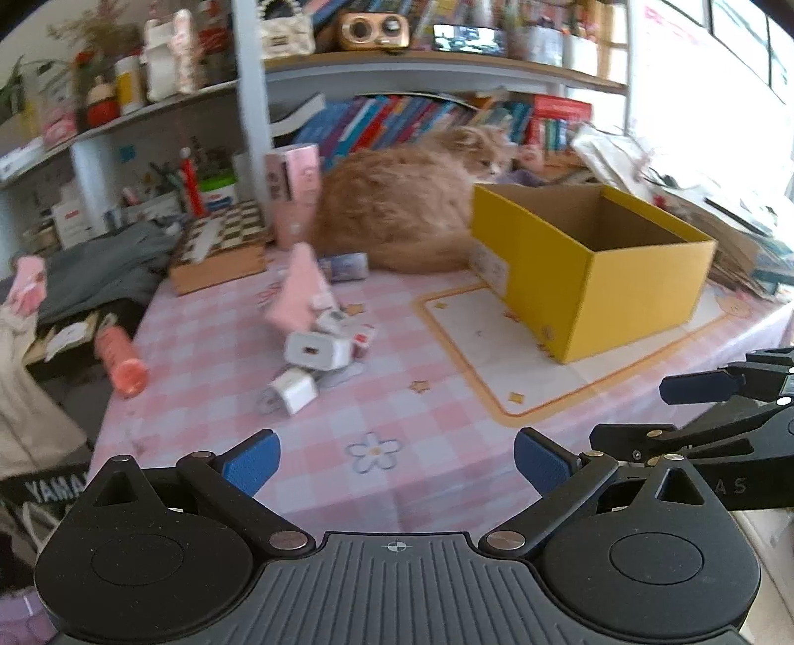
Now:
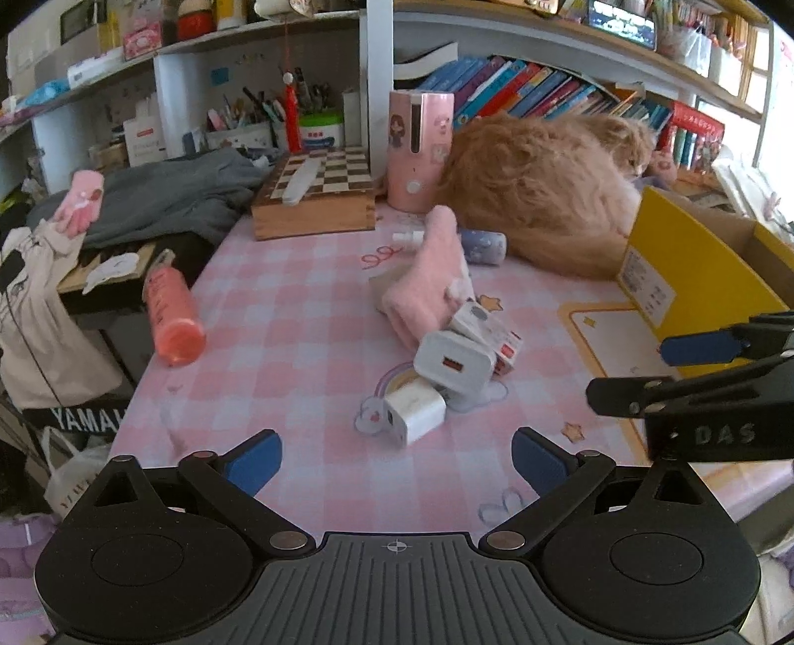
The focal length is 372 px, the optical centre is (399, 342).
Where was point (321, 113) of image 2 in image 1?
[218, 176]
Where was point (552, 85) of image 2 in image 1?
[414, 110]
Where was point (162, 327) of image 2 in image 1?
[115, 368]
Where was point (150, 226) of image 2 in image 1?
[90, 298]
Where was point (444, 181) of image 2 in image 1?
[317, 219]
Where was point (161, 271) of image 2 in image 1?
[107, 330]
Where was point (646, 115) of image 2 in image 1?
[507, 116]
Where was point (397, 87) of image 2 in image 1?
[275, 145]
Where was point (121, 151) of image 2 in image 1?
[53, 233]
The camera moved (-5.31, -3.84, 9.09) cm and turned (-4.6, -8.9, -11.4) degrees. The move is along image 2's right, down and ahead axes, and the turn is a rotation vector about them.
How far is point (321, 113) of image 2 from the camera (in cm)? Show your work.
Match in image 1: (218, 176)
Lens distortion: too large to triangulate
Estimated depth ~ 60.1 cm
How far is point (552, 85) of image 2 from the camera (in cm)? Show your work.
Match in image 1: (414, 110)
Lens distortion: too large to triangulate
Estimated depth ~ 53.7 cm
